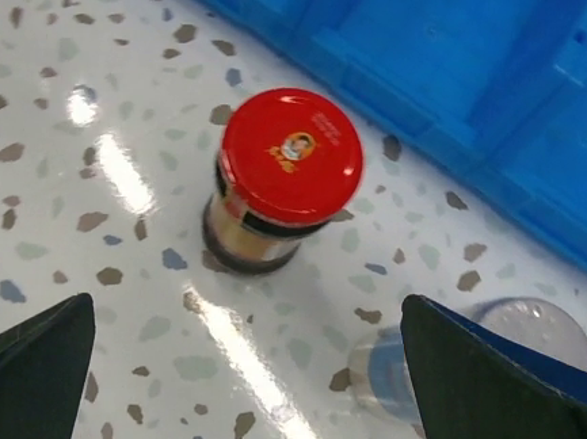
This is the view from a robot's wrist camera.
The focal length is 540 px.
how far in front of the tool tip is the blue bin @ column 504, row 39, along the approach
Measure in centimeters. 33
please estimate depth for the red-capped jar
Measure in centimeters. 23
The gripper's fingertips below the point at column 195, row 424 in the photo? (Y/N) N
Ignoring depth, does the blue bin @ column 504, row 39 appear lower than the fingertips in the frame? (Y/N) N
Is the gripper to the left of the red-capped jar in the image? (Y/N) Y
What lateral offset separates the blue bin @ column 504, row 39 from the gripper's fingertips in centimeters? right by 21
